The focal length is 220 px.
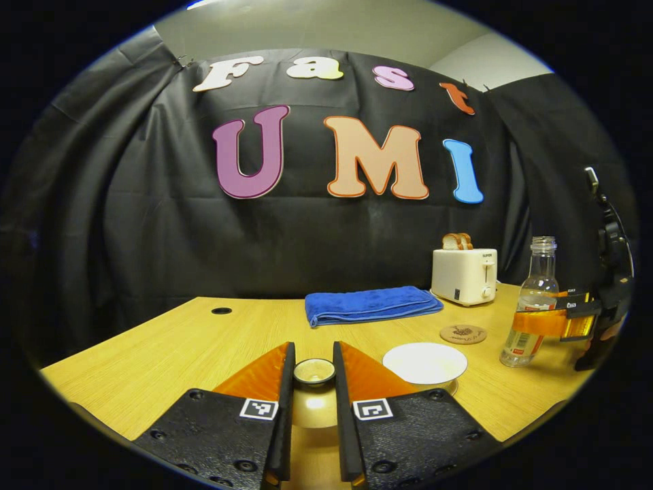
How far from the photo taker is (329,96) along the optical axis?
0.623 meters

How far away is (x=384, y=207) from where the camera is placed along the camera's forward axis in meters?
0.650

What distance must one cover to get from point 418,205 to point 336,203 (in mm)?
277

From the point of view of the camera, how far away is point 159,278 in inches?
20.99

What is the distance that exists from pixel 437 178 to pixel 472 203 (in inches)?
7.30

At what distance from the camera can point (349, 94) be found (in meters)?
0.632

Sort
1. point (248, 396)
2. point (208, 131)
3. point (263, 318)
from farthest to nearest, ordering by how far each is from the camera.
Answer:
1. point (208, 131)
2. point (263, 318)
3. point (248, 396)

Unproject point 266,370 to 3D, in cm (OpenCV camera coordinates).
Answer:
(-3.3, 8.2, 10.2)

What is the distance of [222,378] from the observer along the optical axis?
0.642 ft

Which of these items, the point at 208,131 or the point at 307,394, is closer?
the point at 307,394

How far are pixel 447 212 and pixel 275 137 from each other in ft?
2.077

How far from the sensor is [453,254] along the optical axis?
1.791ft

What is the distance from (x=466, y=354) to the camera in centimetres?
23.5

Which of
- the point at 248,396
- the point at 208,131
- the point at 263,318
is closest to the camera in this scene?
the point at 248,396

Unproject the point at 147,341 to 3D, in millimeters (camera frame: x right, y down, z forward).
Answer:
(-304, 187, 241)

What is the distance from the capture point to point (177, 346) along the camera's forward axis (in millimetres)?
255

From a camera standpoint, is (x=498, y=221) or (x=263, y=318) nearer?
(x=263, y=318)

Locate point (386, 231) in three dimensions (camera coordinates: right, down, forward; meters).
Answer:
(0.184, -0.049, 0.653)

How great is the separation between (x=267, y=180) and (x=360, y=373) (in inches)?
23.59

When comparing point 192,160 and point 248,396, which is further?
point 192,160

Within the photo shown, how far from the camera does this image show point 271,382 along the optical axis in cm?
8.8

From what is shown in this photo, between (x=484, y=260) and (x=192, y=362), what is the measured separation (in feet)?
2.136

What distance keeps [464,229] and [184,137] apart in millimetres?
1050
